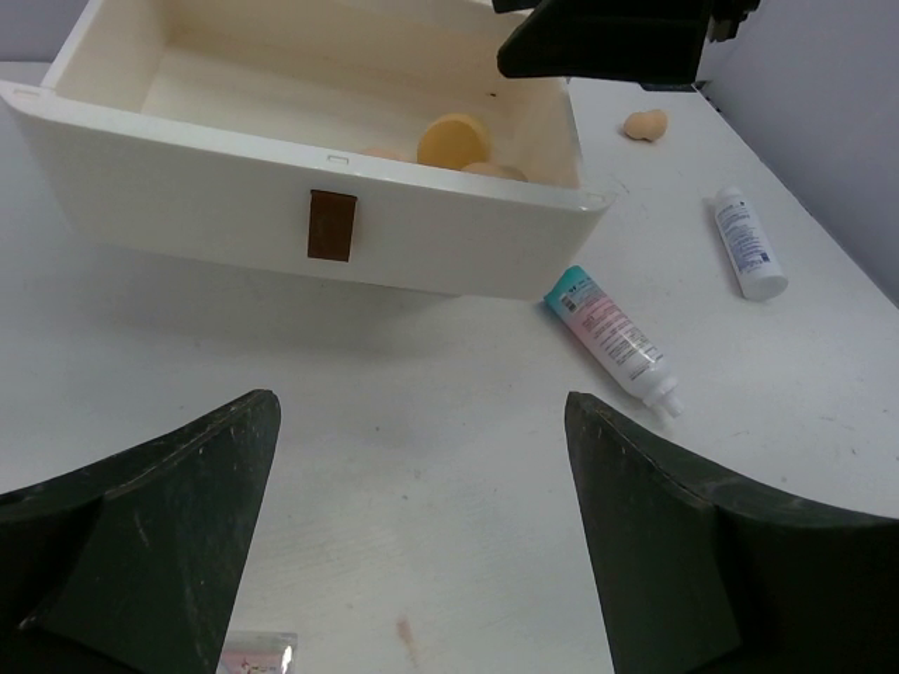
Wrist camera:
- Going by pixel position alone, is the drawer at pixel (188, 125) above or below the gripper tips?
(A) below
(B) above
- B
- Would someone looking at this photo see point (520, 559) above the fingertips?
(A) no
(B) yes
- A
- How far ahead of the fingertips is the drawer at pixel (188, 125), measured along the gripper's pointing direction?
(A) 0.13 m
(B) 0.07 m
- A
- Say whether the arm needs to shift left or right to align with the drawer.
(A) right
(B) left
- B
